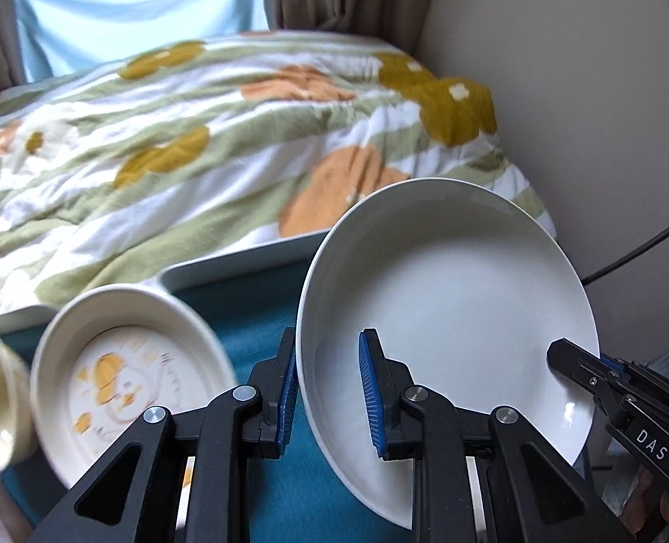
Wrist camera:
Operator: Report the depth value at the large plain white plate at (x=448, y=314). It may not be in the frame, in which case answer "skip".
Robot: 144 mm
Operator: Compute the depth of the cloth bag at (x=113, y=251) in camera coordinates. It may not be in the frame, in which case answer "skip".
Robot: skip
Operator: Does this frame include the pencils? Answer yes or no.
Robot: no
Operator: Where in the image can you see a teal cloth? It may not be in the frame, in which case answer "skip".
Robot: (x=253, y=305)
Operator: At which pixel can you see the flowered blanket, and how far away, in millimetres? It may not be in the frame, in which case answer "skip".
Robot: (x=234, y=134), 456 mm
